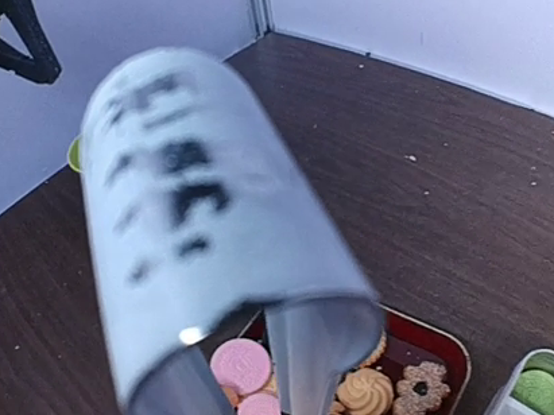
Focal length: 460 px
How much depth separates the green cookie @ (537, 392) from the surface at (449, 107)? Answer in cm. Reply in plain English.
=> Behind the green cookie @ (537, 392), at a greater camera distance, sits the surface at (449, 107), by 28.3 cm.
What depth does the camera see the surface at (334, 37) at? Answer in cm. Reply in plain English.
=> Looking through the camera, the surface at (334, 37) is about 71.9 cm away.
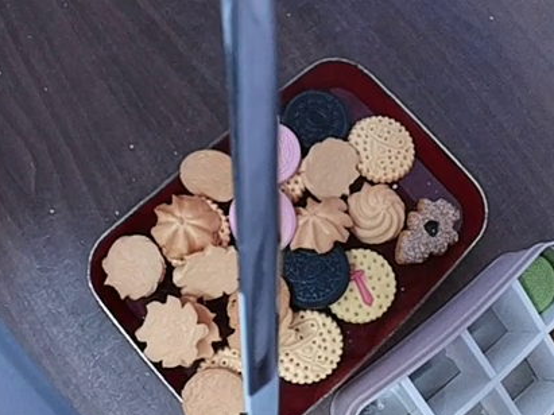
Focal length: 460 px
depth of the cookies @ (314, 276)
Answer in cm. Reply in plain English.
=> The estimated depth of the cookies @ (314, 276) from the camera is 27.5 cm.
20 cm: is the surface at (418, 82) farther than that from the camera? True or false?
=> True
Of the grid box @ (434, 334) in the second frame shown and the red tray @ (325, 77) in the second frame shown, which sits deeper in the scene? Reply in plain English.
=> Between the grid box @ (434, 334) in the second frame shown and the red tray @ (325, 77) in the second frame shown, the object deeper in the scene is the red tray.
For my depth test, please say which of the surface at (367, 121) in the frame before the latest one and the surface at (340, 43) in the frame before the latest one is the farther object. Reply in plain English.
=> Between the surface at (367, 121) in the frame before the latest one and the surface at (340, 43) in the frame before the latest one, the one lying at greater depth is the surface at (340, 43) in the frame before the latest one.
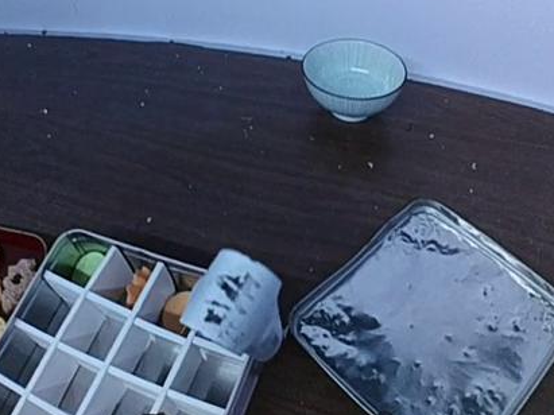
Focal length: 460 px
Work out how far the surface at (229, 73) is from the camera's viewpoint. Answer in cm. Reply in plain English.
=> The camera is separated from the surface at (229, 73) by 56.2 cm.
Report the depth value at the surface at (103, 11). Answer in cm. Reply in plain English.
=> From the look of it, the surface at (103, 11) is 63.5 cm from the camera.
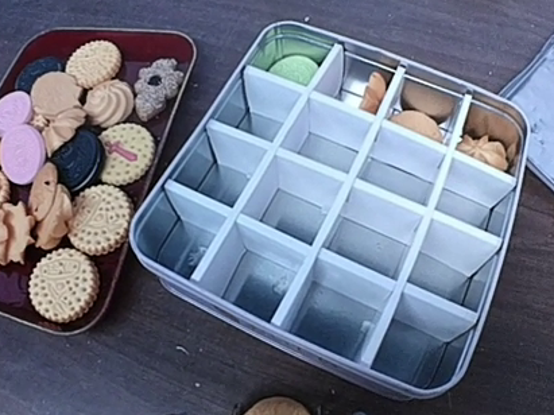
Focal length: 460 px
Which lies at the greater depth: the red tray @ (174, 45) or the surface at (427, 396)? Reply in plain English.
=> Between the red tray @ (174, 45) and the surface at (427, 396), the one lying at greater depth is the red tray @ (174, 45).
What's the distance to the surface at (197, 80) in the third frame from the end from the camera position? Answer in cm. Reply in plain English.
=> The surface at (197, 80) in the third frame from the end has a depth from the camera of 32.5 cm.
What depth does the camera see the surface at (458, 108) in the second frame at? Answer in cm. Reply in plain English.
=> The scene depth at the surface at (458, 108) in the second frame is 33.3 cm.
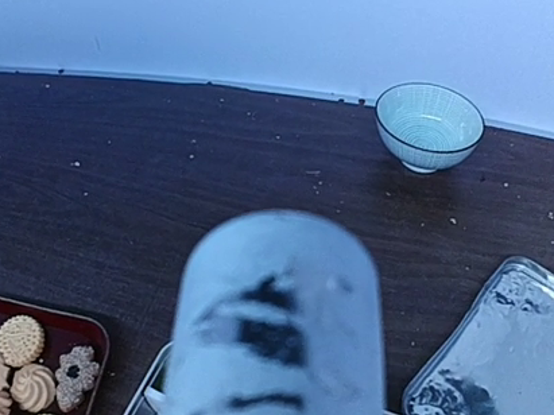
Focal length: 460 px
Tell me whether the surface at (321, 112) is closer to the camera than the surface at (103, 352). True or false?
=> False
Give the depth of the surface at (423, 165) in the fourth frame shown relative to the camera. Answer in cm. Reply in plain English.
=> The camera is separated from the surface at (423, 165) in the fourth frame shown by 26.1 cm.
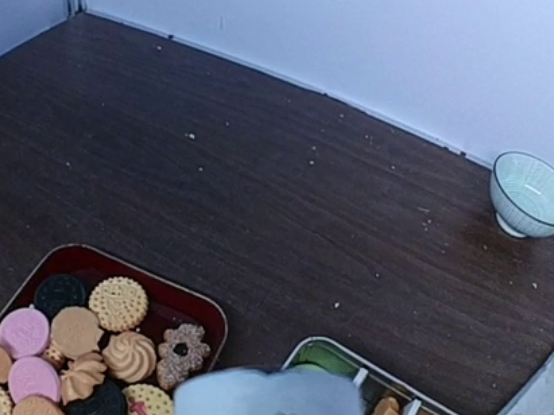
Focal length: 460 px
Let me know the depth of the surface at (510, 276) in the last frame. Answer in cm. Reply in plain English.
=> From where the picture was taken, the surface at (510, 276) in the last frame is about 43.5 cm away.
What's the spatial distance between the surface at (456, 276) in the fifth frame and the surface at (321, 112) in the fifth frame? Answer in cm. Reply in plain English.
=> In the real scene, the surface at (456, 276) in the fifth frame and the surface at (321, 112) in the fifth frame are separated by 25.6 cm, point to point.
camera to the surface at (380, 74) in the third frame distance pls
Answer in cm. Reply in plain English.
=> The surface at (380, 74) in the third frame appears at a camera distance of 49.3 cm.
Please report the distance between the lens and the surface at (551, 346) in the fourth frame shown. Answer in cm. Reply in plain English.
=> The range from the camera to the surface at (551, 346) in the fourth frame shown is 24.5 cm.
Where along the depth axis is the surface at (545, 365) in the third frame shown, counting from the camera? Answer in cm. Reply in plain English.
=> The camera's distance to the surface at (545, 365) in the third frame shown comes out to 31.0 cm.
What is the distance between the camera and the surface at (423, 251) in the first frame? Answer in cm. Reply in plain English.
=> The surface at (423, 251) in the first frame sits 40.0 cm from the camera.
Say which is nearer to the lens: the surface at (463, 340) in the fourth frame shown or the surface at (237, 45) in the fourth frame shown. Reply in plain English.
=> Comparing how far the surface at (463, 340) in the fourth frame shown and the surface at (237, 45) in the fourth frame shown are from the camera, the nearer is the surface at (463, 340) in the fourth frame shown.
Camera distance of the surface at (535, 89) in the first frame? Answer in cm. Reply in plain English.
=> Along the camera's viewing axis, the surface at (535, 89) in the first frame is 52.4 cm out.
